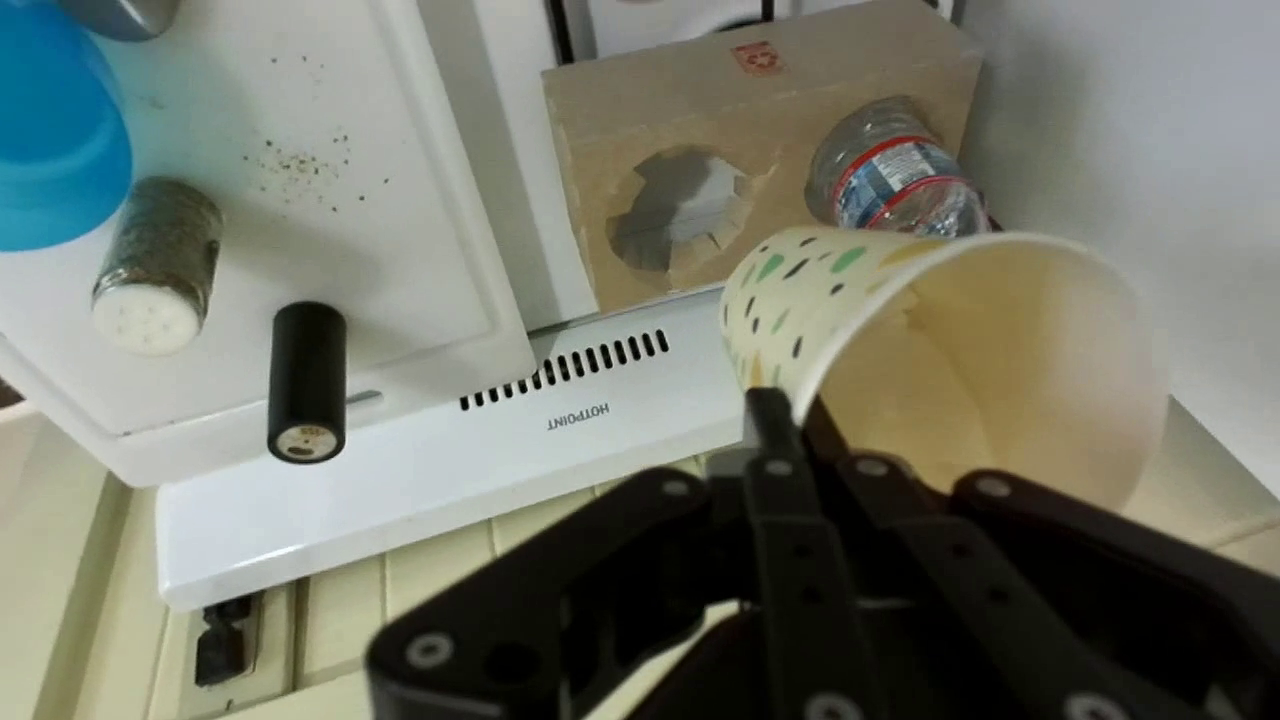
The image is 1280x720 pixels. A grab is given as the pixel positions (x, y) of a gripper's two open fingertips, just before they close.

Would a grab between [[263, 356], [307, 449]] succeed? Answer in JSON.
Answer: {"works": true}

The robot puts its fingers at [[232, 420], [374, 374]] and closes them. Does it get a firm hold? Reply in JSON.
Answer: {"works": true}

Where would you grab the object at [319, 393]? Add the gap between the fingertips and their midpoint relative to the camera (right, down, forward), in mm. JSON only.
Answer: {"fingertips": [[247, 400], [365, 401]], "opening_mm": 59, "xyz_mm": [-187, 21, 407]}

